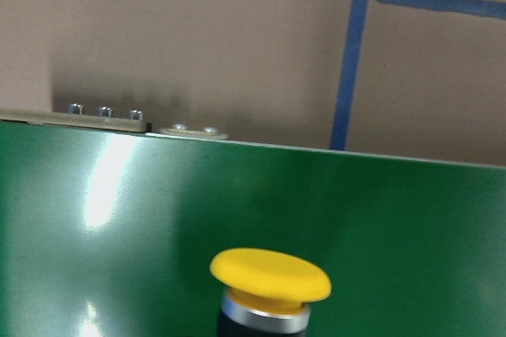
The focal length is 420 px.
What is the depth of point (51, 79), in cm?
25.8
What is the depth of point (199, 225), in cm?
20.8
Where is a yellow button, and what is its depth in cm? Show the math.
Location: (268, 274)
Opposite edges: (211, 263), (330, 286)
Size in the image = √((330 - 211)² + (286 - 263)²) = 121 px
Actual size ≈ 4.2 cm
Depth = focal length · actual size / size in the image = 420 · 4.2 / 121 = 14.6 cm
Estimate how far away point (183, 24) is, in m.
0.255
